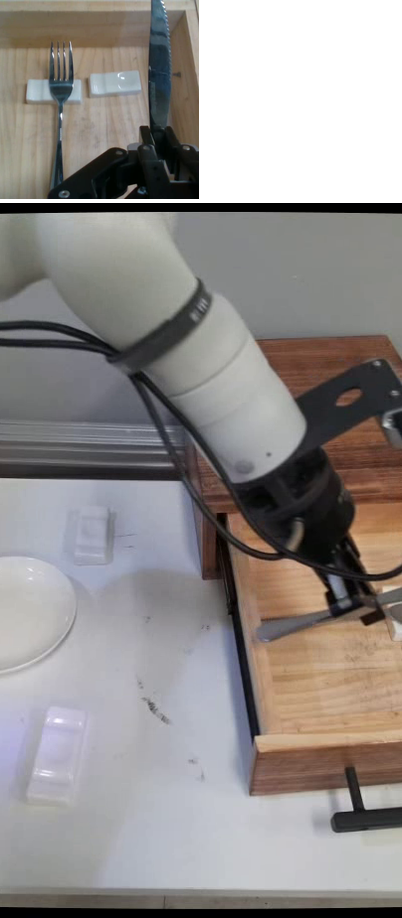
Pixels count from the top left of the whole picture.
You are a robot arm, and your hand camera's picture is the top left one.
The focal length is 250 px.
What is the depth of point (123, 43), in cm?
39.9
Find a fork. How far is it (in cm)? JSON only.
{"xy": [60, 87], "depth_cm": 35.2}
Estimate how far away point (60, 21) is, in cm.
34.2
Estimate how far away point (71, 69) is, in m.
0.37
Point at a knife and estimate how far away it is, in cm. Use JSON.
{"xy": [160, 74], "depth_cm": 17.1}
